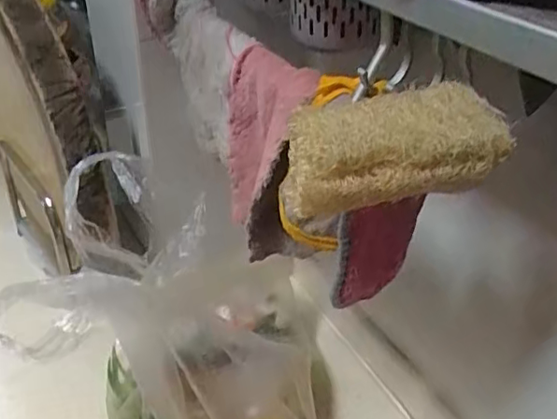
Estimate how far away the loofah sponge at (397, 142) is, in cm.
28.7
